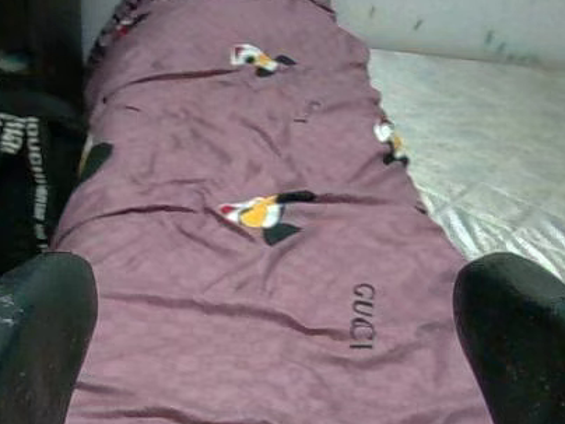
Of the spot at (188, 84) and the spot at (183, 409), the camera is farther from the spot at (188, 84).
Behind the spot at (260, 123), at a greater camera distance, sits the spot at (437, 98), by 29.7 cm.
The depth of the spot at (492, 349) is 9.1 cm.
